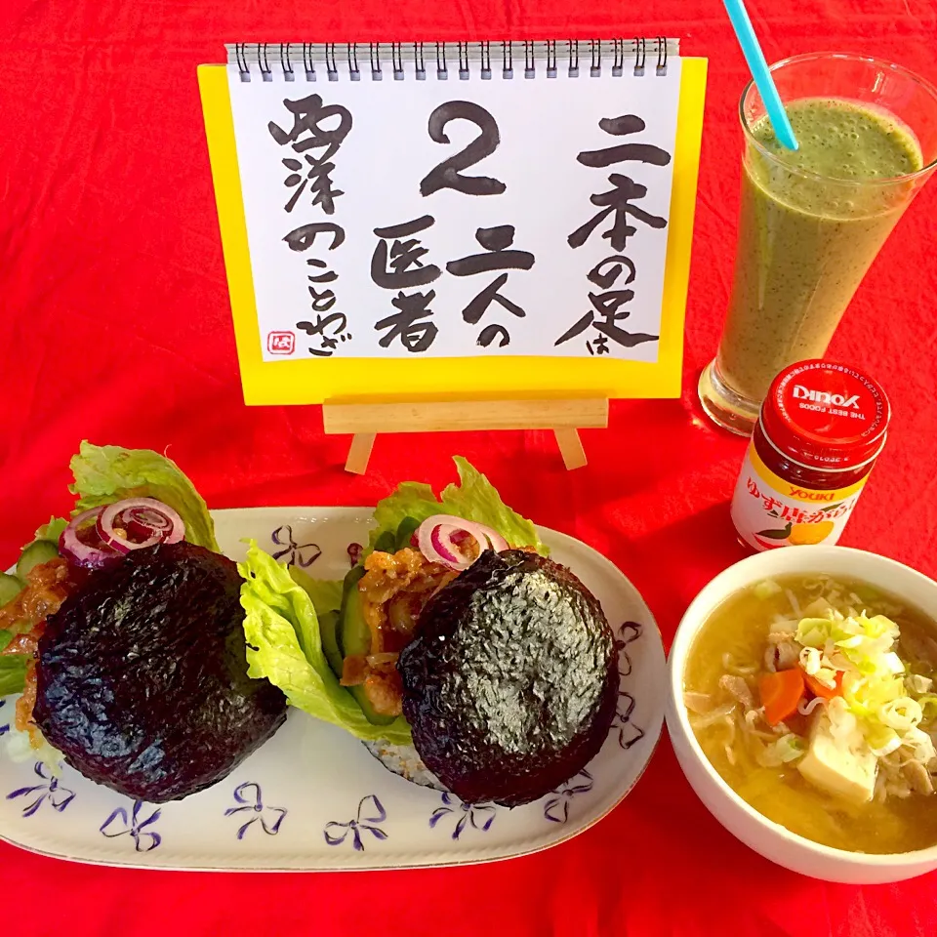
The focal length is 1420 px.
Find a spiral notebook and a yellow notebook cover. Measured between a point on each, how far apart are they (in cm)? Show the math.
Spiral notebook: pixel (457, 214), depth ≈ 56.4 cm
Yellow notebook cover: pixel (440, 370), depth ≈ 60.8 cm
Offset in the image plane ≈ 5.9 cm
Depth offset = 60.8 - 56.4 = 4.4 cm
Straight-line distance = √(offset in the image plane² + depth offset²) = √(5.9² + 4.4²) = 7.4 cm
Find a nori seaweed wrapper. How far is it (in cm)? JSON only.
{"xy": [153, 675], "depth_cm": 52.2}
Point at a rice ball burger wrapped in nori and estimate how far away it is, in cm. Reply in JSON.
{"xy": [447, 648], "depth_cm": 51.3}
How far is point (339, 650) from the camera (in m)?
0.572
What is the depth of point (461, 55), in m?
0.529
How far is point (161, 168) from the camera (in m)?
0.770
